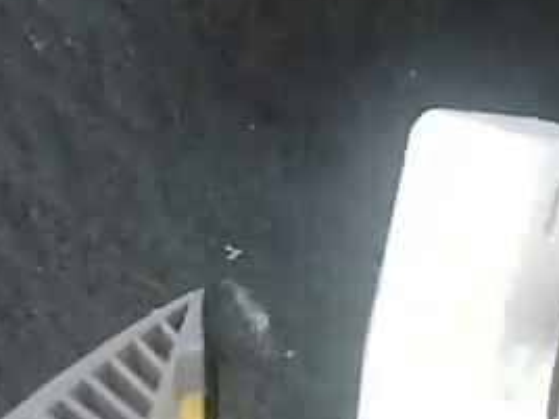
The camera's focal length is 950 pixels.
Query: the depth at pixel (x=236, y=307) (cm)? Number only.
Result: 16.9
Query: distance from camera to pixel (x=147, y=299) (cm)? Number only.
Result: 17.3
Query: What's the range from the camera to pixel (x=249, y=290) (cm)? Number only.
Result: 16.8
